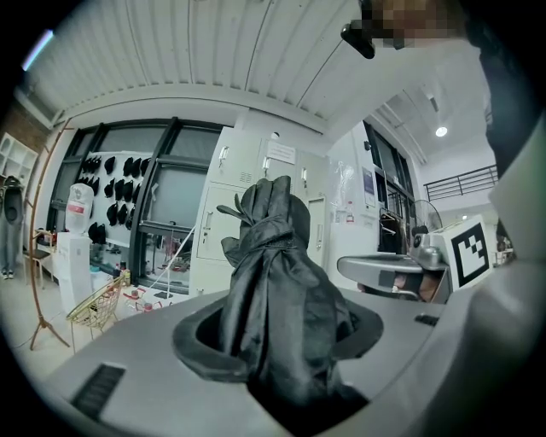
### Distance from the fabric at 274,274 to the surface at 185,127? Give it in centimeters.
approx. 236.3 cm

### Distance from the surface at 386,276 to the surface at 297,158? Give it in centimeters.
approx. 97.1 cm

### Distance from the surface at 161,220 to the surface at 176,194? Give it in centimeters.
approx. 35.2 cm

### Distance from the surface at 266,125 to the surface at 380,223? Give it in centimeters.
approx. 233.8 cm

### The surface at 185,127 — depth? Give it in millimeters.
approx. 1452 mm

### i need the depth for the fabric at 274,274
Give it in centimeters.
approx. 8.1 cm

